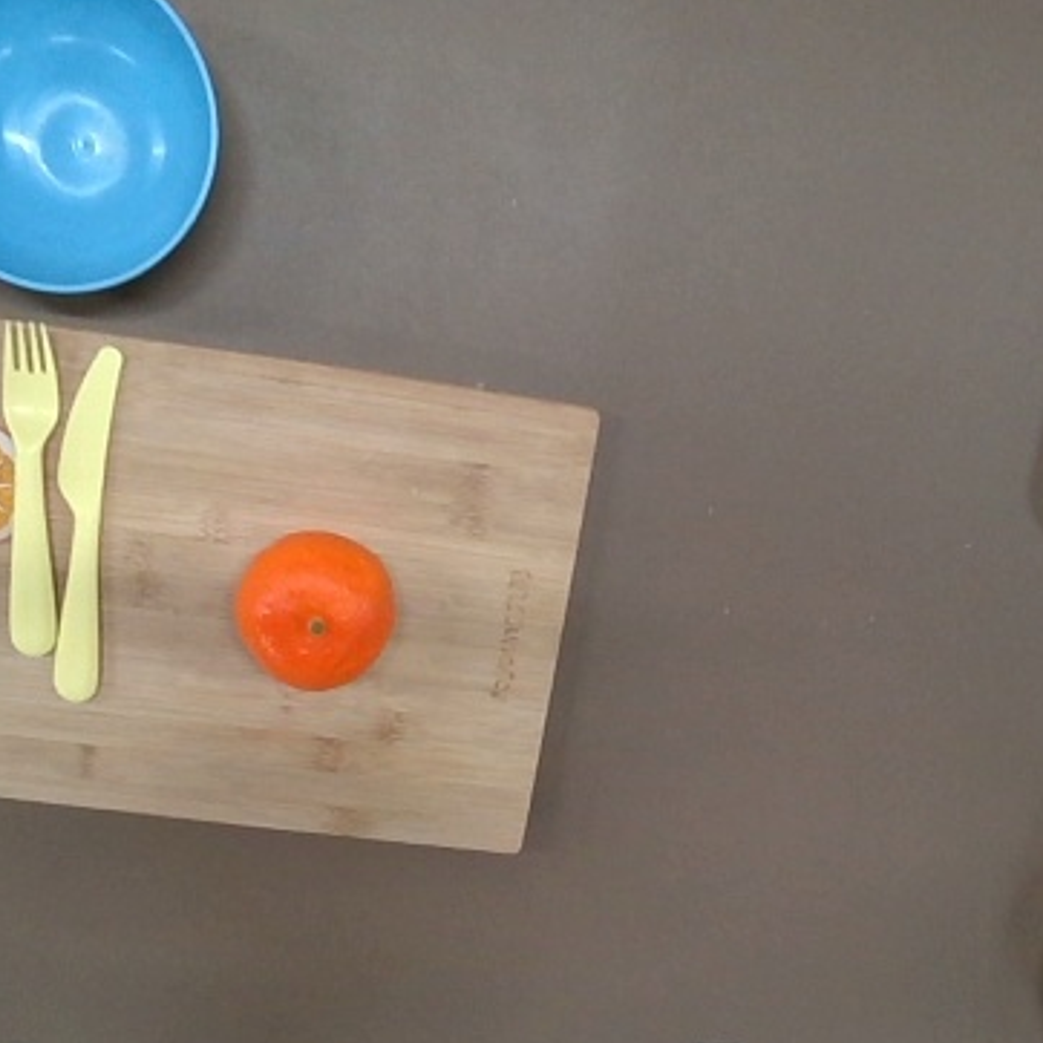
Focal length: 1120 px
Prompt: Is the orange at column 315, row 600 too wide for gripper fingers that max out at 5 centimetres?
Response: yes

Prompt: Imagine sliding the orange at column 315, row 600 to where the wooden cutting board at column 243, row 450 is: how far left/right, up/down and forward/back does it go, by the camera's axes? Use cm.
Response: 3.8 centimetres left, 7.4 centimetres up, 3.5 centimetres forward

